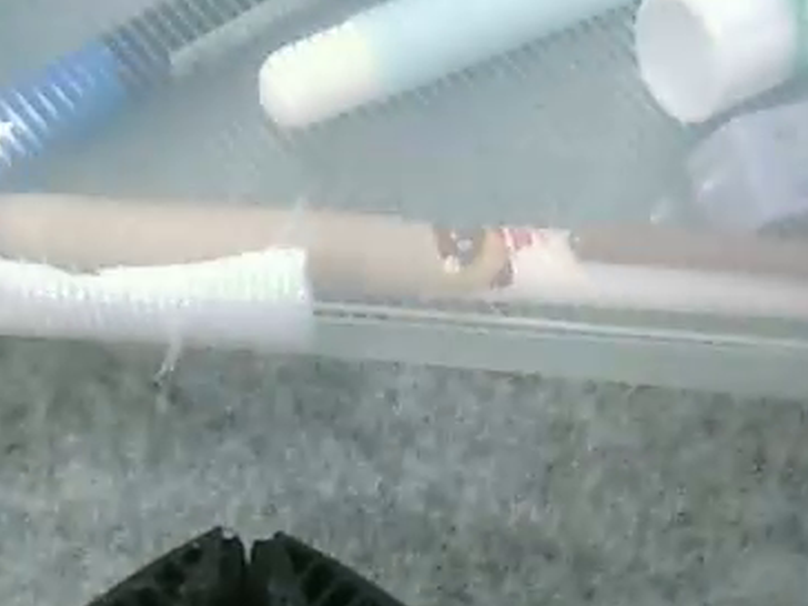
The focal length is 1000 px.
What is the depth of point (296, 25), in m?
0.149
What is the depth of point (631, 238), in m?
0.150
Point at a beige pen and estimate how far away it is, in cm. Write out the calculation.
Pixel: (653, 269)
Endpoints: (428, 297), (432, 226)
Apparent size = √((432 − 428)² + (297 − 226)²) = 71 px
True size ≈ 1.1 cm
Depth = focal length × true size ÷ apparent size = 1000 × 1.1 ÷ 71 = 15.5 cm
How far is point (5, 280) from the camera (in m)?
0.125
